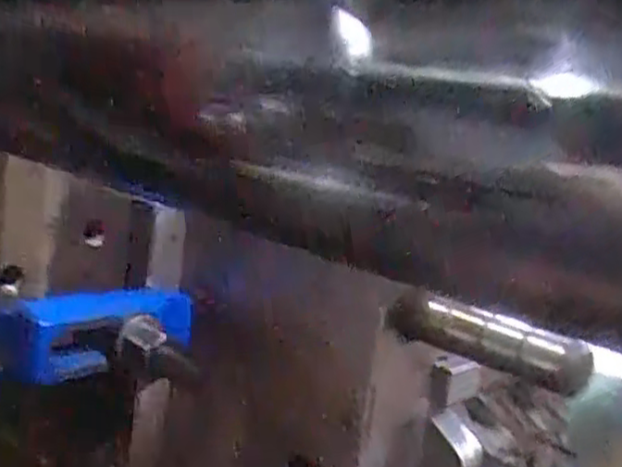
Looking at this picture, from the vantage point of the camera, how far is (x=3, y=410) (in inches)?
16.53

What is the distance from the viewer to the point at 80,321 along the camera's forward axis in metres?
0.391

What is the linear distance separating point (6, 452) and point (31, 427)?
24mm

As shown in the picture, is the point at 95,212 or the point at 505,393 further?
the point at 505,393

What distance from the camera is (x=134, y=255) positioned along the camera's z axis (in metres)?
0.435

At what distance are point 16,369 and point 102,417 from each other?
2.24 inches

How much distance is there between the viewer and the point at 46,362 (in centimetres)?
40.6

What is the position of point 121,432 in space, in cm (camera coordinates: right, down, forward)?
(-11.3, 11.9, 43.1)

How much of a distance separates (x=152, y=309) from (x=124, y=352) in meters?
0.028

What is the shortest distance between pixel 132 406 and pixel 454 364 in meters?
0.187

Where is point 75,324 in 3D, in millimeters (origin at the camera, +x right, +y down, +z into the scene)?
(-128, 49, 390)

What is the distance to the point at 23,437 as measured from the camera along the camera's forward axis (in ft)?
1.407

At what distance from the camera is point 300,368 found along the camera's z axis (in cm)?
40.7

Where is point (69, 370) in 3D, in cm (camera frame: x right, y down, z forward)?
(-13.6, 7.7, 40.7)

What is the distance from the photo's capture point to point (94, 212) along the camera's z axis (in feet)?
1.322

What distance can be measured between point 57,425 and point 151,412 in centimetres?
5.7

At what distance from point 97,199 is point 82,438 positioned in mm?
149

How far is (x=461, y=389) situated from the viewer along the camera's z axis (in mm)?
407

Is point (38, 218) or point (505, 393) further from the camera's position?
point (505, 393)

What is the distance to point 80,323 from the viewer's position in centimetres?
38.9
